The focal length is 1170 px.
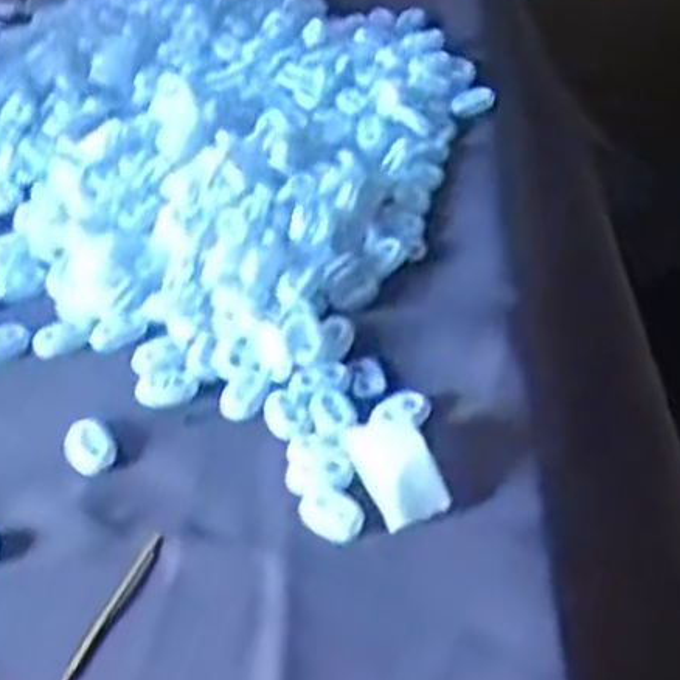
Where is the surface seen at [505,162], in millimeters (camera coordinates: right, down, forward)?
(75, -80, 524)

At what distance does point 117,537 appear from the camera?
39.0cm

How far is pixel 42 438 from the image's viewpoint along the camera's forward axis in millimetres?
425

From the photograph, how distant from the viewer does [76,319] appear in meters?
0.472

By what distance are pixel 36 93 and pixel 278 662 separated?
1.188ft

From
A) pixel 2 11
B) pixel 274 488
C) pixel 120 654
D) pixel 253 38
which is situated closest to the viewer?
pixel 120 654

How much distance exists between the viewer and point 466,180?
51.9cm

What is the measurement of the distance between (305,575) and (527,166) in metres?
0.246

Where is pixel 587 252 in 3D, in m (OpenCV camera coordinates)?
(0.117, -0.042, 0.550)

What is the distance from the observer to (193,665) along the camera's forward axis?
1.143ft

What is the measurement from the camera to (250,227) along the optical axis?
1.598 ft

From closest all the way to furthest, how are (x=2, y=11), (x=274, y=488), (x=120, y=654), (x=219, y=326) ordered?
(x=120, y=654) < (x=274, y=488) < (x=219, y=326) < (x=2, y=11)

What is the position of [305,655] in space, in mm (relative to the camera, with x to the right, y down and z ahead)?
(-10, 93, 348)

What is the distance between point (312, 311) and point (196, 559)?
0.112 metres

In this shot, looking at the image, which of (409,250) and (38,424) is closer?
(38,424)

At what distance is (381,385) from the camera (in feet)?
1.425

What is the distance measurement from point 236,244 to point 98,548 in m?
0.145

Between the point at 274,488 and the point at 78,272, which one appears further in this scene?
the point at 78,272

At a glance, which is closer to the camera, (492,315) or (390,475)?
(390,475)

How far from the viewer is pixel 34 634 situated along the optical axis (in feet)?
1.190

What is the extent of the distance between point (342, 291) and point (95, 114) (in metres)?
0.192

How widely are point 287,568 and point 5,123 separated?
1.017ft

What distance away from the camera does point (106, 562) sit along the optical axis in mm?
383
